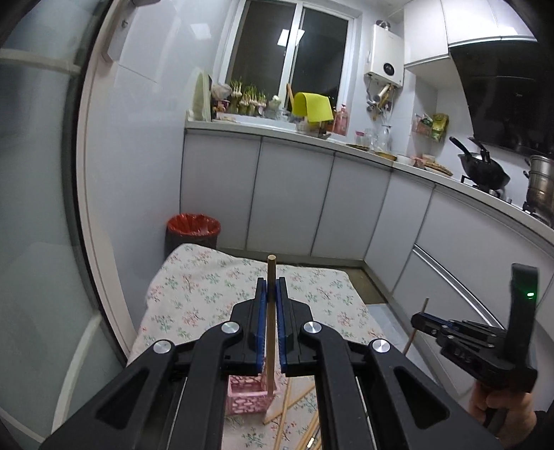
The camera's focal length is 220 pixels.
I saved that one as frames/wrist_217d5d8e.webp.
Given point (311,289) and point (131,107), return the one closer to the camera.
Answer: point (131,107)
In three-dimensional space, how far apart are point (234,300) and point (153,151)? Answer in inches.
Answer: 22.7 inches
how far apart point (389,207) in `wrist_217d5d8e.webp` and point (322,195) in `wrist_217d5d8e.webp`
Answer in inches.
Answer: 16.9 inches
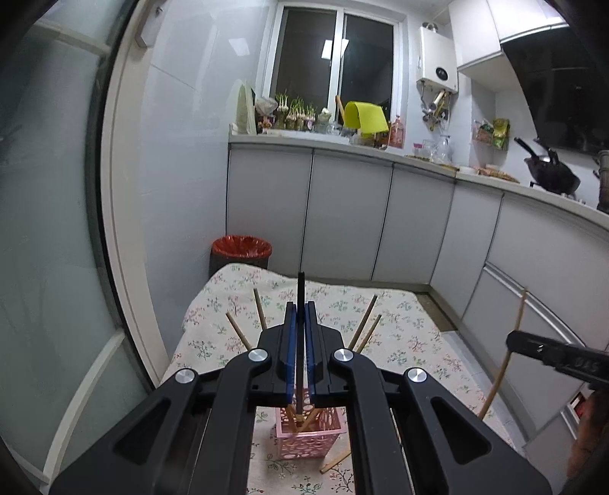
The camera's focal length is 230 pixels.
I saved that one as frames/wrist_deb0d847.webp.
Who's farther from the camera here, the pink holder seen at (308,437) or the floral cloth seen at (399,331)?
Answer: the floral cloth
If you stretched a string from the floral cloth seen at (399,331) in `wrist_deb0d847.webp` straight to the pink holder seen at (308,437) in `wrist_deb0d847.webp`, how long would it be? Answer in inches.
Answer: 15.6 inches
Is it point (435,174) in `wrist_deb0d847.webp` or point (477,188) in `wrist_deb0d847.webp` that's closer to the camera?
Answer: point (477,188) in `wrist_deb0d847.webp`
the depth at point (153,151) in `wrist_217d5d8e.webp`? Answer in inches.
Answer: 26.0 inches
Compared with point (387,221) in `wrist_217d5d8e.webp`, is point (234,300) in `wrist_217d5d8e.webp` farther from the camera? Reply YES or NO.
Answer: NO
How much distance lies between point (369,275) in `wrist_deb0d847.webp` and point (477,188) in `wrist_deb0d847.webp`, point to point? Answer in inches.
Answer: 29.5 inches
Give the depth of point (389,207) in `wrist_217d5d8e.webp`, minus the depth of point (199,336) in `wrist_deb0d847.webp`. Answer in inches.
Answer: 31.1 inches
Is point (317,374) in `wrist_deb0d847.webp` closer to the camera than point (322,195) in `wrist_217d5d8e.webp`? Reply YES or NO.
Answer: YES
